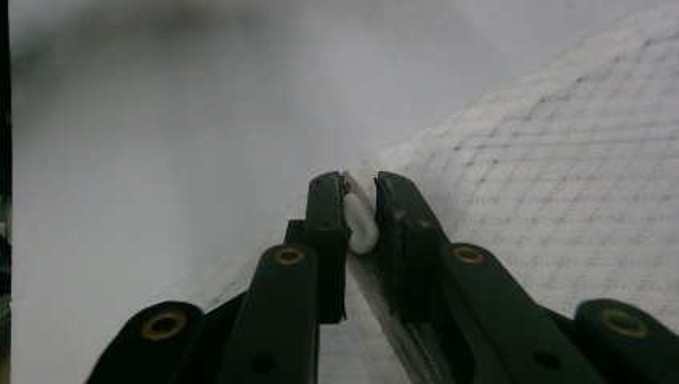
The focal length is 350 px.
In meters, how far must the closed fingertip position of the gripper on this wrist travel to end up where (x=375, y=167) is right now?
0.023

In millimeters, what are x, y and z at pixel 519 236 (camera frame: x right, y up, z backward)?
(54, -13, -104)

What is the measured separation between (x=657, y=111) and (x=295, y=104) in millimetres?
124

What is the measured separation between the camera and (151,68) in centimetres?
18.2

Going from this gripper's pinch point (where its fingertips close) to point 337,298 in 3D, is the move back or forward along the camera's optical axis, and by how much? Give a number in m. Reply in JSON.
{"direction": "back", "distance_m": 0.037}

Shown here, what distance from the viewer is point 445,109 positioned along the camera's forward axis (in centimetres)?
12.8

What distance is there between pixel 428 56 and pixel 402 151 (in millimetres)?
44

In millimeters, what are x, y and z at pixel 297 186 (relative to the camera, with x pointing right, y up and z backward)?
(-15, 2, -132)

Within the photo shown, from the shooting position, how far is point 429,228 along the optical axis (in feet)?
0.241

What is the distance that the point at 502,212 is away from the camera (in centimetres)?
10.8

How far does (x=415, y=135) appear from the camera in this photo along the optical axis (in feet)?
0.418

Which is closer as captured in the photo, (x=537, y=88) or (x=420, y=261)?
(x=420, y=261)

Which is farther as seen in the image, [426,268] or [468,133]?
[468,133]

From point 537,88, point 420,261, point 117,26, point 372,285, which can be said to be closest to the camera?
point 420,261

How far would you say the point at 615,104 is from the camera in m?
0.111

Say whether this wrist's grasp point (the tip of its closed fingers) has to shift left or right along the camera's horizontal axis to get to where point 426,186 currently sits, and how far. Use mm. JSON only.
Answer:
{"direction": "right", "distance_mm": 21}

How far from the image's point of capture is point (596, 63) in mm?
119

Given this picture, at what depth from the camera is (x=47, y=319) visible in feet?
0.455

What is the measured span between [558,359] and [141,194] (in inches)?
6.18

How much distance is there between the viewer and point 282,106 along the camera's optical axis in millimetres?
149

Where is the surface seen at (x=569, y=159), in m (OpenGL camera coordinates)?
(0.073, 0.011, -0.108)

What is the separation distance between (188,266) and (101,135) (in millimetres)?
93

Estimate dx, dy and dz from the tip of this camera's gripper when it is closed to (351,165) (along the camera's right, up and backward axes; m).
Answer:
(-0.004, 0.018, -0.017)

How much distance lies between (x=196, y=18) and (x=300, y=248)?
0.568ft

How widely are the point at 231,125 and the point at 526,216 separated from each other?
0.120 metres

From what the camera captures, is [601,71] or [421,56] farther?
[421,56]

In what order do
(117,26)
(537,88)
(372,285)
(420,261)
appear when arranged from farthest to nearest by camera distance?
(117,26)
(537,88)
(372,285)
(420,261)
